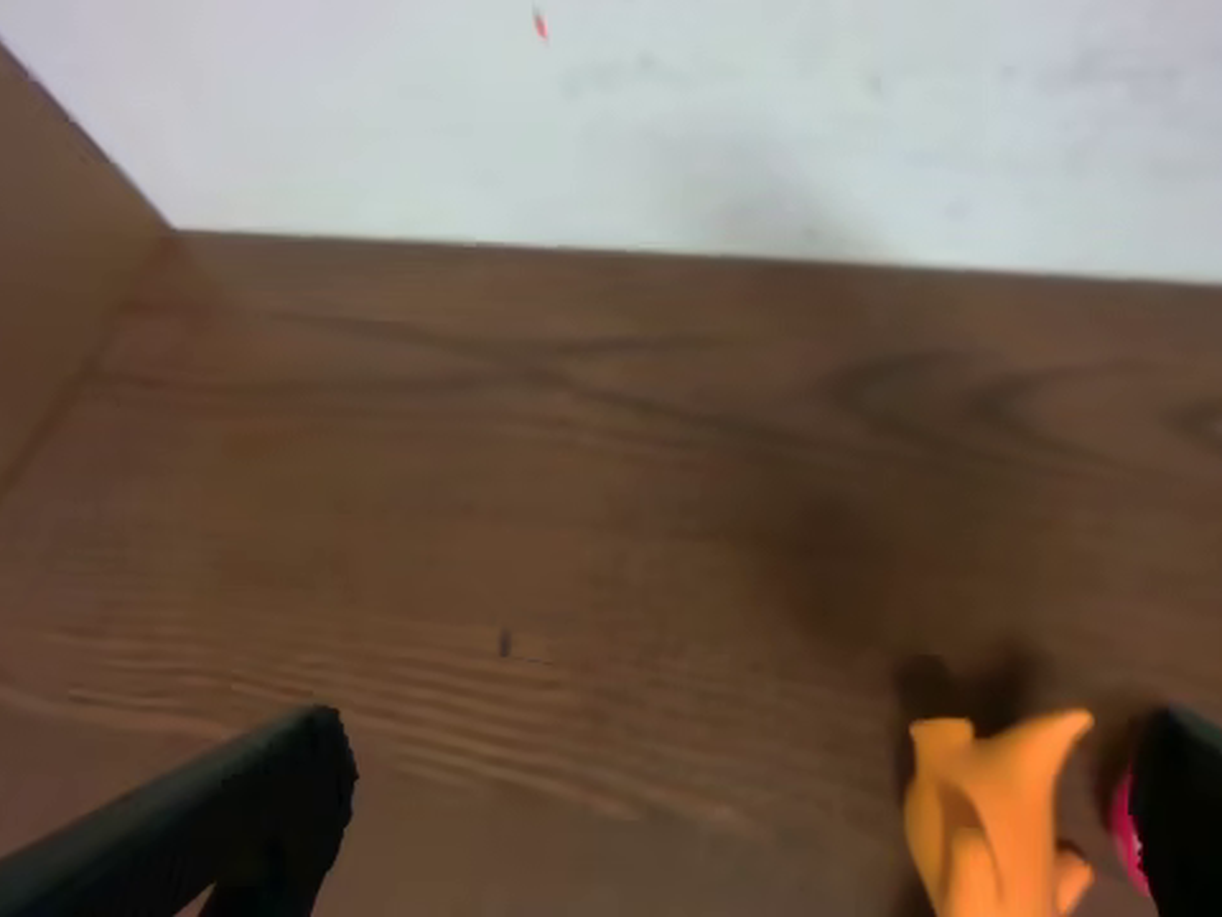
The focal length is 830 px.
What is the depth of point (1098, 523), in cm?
43.9
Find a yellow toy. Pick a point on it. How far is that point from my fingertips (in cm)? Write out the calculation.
Where the fingertips would meet: pixel (718, 753), depth: about 9.5 cm
Yellow toy: pixel (996, 803), depth: about 31.9 cm
Ahead = object depth - fingertip depth = 31.9 - 9.5 = 22.4 cm
Right of the fingertips: about 10.6 cm
Down from the fingertips: about 9.9 cm
Total distance = sqrt(ahead^2 + right^2 + down^2) = sqrt(22.4^2 + 10.6^2 + 9.9^2) = 26.7 cm
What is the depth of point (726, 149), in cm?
48.3
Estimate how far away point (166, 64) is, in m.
0.49
